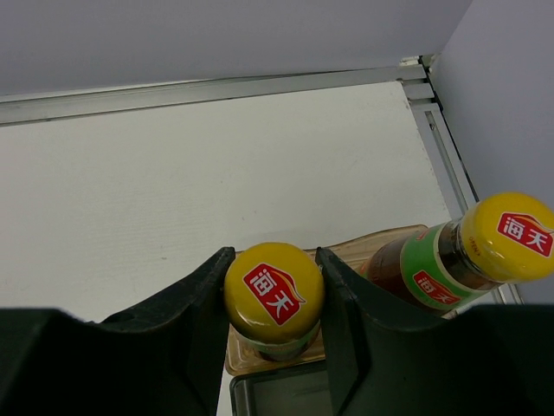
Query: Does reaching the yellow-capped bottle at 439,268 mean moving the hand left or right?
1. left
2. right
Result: 2
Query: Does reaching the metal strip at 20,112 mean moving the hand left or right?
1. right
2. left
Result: 2
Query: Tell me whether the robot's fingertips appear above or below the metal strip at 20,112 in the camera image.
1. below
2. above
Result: 1
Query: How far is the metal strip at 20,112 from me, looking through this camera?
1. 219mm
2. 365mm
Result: 2
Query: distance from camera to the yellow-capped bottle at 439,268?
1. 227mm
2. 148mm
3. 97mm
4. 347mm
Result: 2
